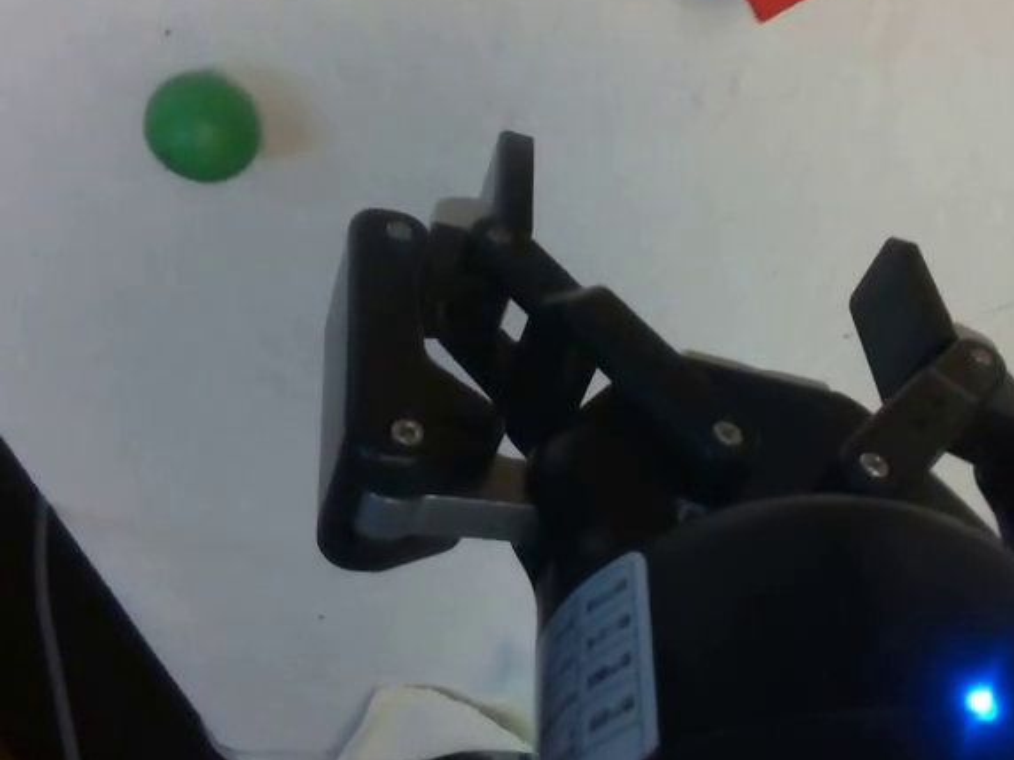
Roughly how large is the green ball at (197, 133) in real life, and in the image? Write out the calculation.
Actual size ≈ 4.2 cm
Edges: (172, 170), (233, 83)
Apparent size = sqrt((233 - 172)^2 + (170 - 83)^2) = 106 px
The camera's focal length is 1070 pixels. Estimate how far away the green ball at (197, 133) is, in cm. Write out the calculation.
Distance from the camera = focal length * actual size / apparent size = 1070 * 4.2 / 106 = 42.4 cm
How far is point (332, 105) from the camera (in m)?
0.455
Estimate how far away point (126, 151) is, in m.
0.468
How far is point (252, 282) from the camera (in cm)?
51.8
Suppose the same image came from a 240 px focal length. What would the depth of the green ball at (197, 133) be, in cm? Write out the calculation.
Distance from the camera = focal length * actual size / apparent size = 240 * 4.2 / 106 = 9.5 cm
